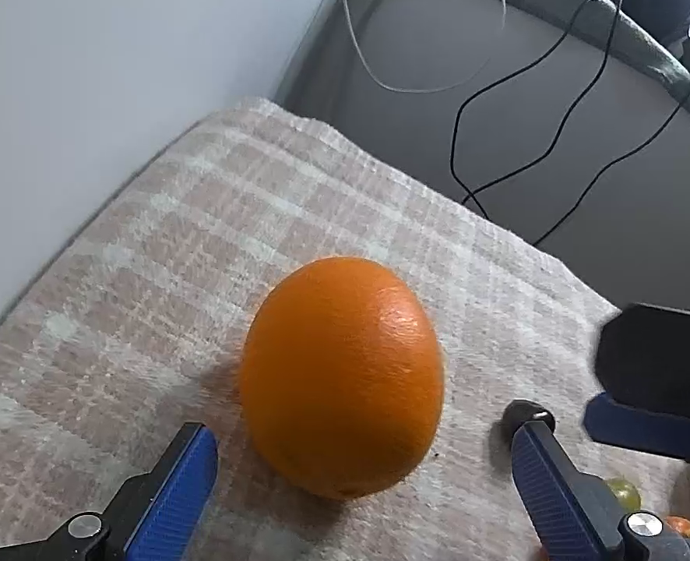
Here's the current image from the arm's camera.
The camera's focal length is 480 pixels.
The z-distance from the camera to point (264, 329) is 0.132 m.
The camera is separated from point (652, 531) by 0.063 m.
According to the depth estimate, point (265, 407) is 0.125 m from the camera.
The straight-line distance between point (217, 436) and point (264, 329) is 0.045 m.
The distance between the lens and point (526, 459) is 0.101 m.
